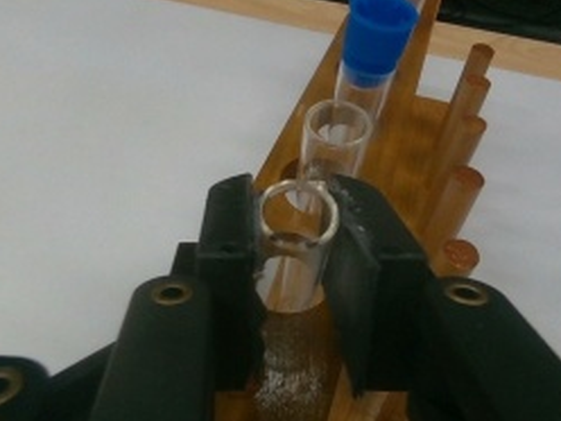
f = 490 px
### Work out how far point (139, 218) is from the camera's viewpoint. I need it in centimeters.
23.2

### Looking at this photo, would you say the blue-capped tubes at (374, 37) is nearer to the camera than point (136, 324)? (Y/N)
N

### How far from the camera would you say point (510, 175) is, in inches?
10.6

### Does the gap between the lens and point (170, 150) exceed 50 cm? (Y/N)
N

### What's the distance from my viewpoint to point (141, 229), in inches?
9.0

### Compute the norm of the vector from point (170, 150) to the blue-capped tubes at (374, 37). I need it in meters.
0.173

